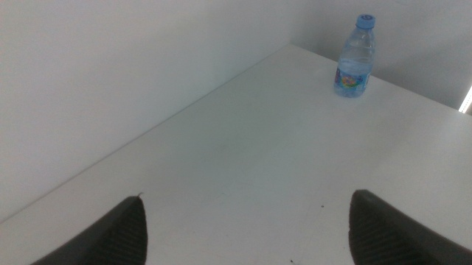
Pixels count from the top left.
[request] With the gripper opened to 3 cm, will the bottle fit between the fingers? True or false?
[reply] False.
